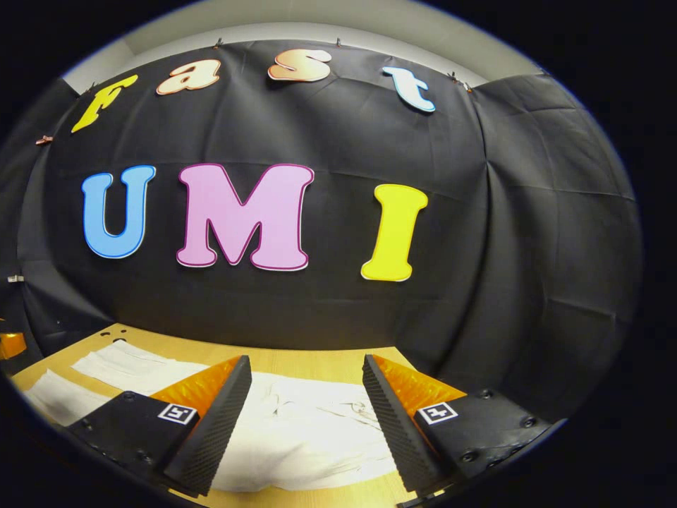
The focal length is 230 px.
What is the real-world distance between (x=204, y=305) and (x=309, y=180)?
49.8cm

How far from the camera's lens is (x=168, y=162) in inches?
16.30

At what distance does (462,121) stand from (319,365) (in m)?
1.069

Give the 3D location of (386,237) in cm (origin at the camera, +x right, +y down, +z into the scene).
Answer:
(13.5, -5.3, 62.8)

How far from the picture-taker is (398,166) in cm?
59.5

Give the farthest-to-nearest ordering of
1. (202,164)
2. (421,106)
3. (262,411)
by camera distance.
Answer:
(421,106), (202,164), (262,411)

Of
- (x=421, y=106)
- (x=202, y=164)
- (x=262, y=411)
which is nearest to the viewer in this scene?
(x=262, y=411)

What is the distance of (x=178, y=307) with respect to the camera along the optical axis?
0.541 metres

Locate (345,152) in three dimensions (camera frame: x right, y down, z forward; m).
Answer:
(0.028, -0.305, 0.550)

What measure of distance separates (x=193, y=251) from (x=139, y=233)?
0.179m

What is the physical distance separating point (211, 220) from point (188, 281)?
0.686 ft

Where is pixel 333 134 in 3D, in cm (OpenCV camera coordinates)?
(-0.3, -36.2, 53.0)

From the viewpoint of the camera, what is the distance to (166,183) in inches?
16.96

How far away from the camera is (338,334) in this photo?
0.687m

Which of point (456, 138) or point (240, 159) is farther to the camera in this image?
point (456, 138)

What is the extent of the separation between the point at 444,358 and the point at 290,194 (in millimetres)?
819

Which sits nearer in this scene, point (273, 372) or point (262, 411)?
point (262, 411)

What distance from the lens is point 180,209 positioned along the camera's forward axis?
1.528 feet

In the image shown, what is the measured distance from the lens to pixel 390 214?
61.5 cm

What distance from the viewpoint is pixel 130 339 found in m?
0.463

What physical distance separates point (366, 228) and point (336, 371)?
0.462m

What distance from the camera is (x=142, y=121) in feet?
1.122

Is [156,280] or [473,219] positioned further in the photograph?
[473,219]
